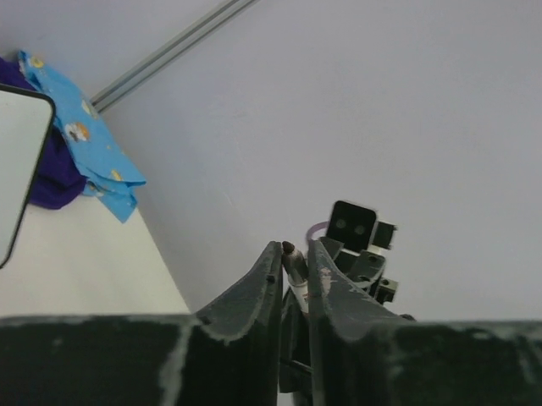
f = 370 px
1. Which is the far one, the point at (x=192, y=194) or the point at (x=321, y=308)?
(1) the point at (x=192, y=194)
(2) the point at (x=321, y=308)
1
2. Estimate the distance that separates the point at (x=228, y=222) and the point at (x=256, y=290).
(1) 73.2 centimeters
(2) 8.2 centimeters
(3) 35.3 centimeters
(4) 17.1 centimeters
1
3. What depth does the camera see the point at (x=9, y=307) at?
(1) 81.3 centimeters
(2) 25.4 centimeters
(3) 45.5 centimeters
3
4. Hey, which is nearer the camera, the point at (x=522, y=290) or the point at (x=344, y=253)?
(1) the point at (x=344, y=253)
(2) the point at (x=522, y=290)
1
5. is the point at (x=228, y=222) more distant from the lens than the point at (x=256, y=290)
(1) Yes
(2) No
1
